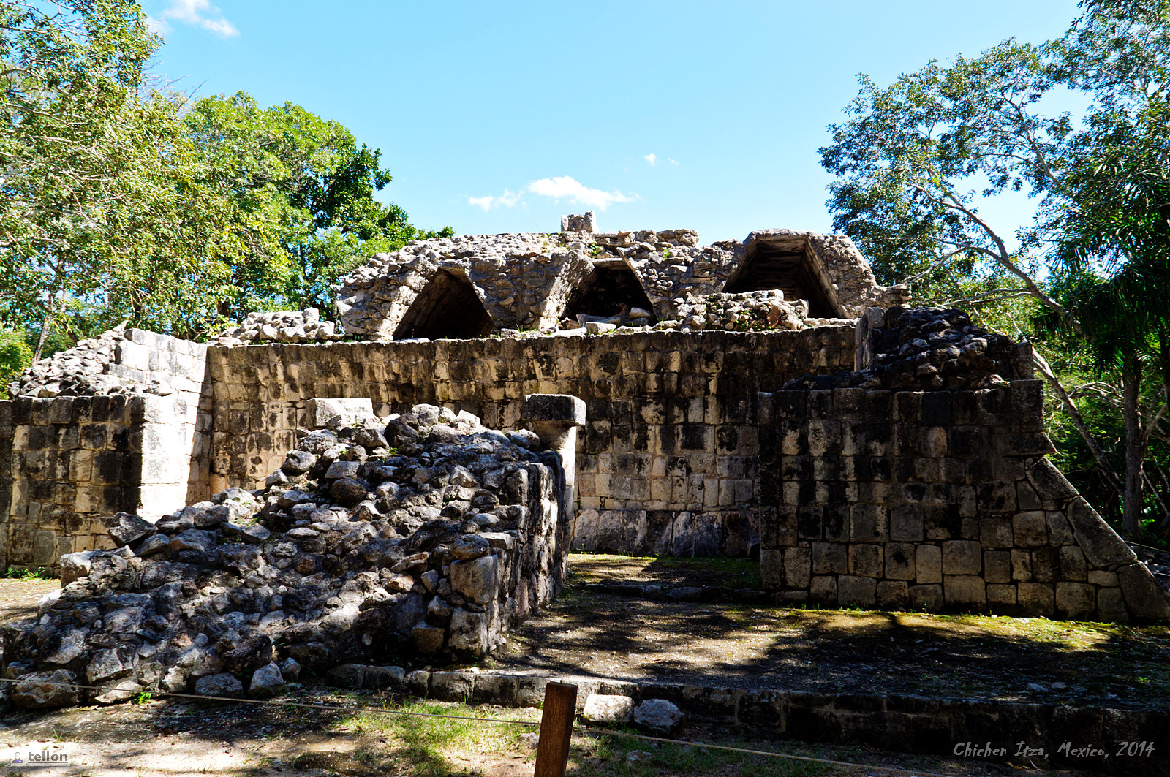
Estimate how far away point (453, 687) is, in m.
3.943
